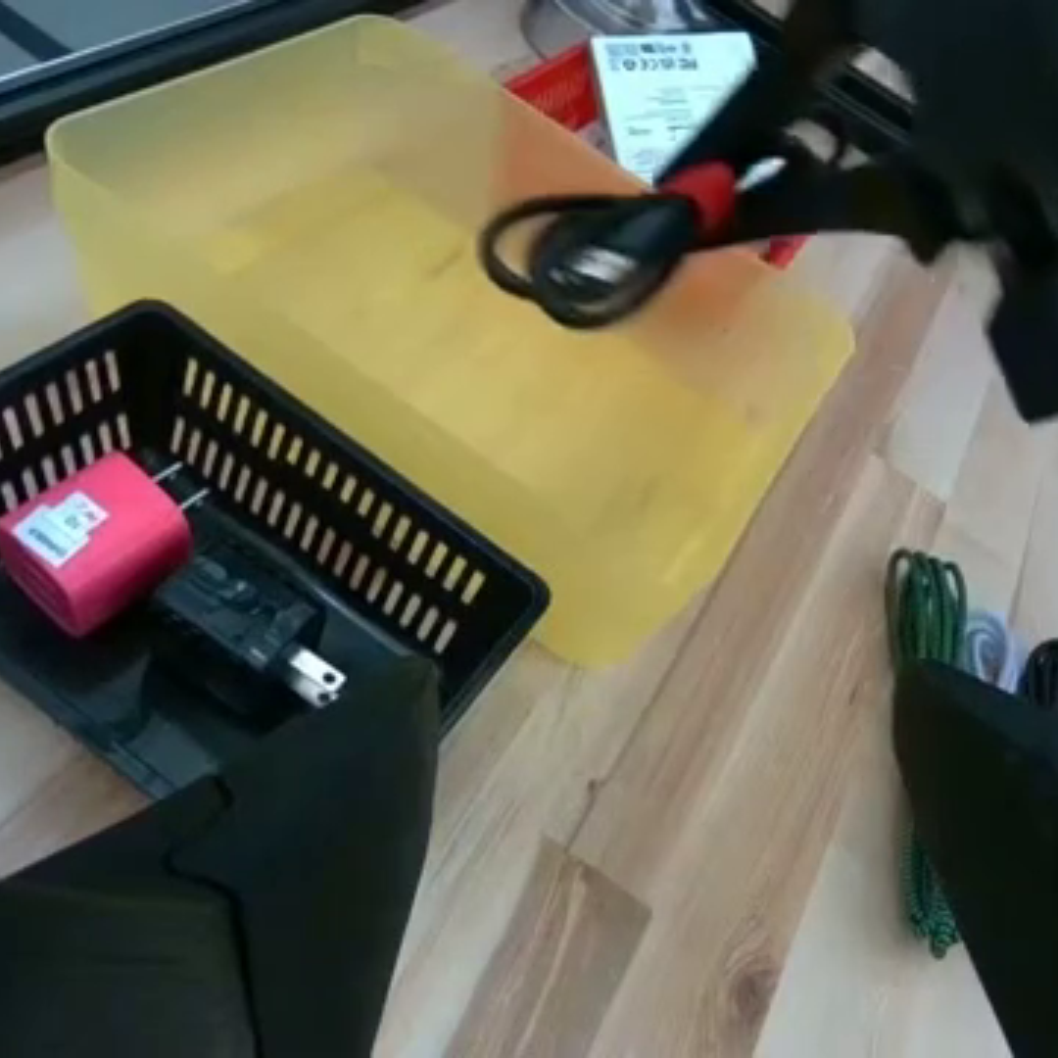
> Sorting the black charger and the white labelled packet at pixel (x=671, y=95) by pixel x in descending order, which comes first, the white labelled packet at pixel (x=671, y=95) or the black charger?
the white labelled packet
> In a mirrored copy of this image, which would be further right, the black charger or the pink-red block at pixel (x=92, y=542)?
the pink-red block
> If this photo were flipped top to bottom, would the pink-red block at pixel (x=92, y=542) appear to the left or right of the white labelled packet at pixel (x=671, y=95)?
left
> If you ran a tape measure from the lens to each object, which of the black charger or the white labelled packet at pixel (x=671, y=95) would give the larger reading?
the white labelled packet
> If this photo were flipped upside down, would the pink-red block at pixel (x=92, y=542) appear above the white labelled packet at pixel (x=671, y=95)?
yes
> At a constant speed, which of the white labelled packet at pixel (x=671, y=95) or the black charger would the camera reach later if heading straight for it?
the white labelled packet
